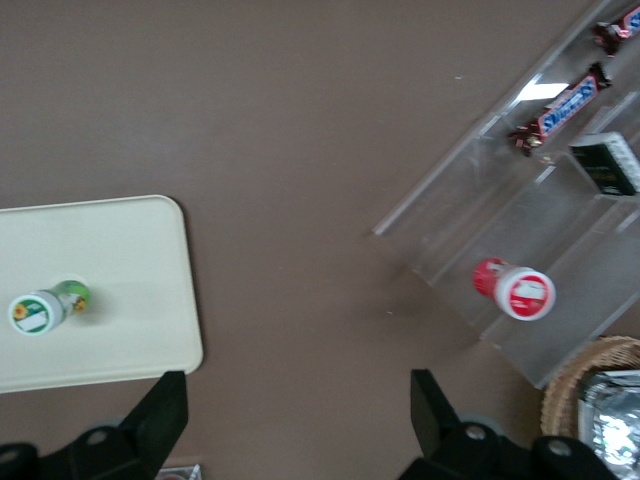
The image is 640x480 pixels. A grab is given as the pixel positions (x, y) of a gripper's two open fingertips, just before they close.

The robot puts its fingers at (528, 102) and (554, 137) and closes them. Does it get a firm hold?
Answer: Yes

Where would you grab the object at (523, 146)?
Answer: [[536, 91], [565, 132]]

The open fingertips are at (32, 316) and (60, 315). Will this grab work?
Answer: No

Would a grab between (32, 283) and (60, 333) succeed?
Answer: Yes

